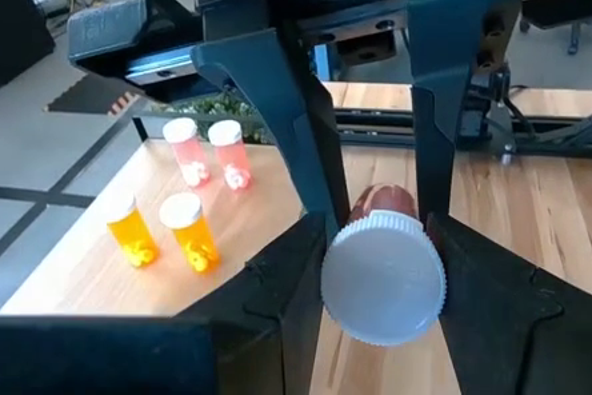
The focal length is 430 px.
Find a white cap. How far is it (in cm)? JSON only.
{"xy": [382, 272], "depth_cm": 8.9}
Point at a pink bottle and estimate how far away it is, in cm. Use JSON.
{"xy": [224, 132], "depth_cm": 36.0}
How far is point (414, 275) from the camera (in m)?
0.089
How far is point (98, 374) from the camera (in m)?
0.035
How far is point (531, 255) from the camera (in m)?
0.486
